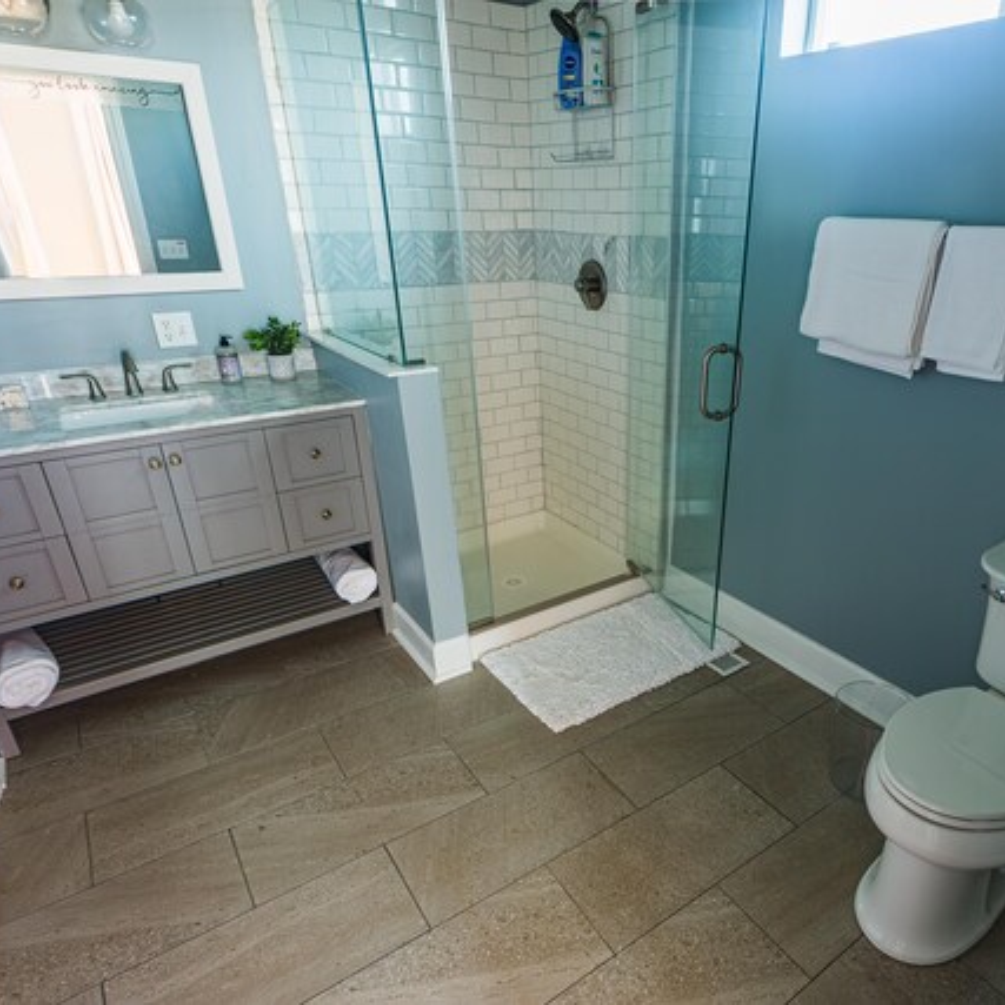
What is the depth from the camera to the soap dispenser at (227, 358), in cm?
251.0
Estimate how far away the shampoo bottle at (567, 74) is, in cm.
258.6
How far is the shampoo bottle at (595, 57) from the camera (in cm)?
250.8
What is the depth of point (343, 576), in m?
2.549
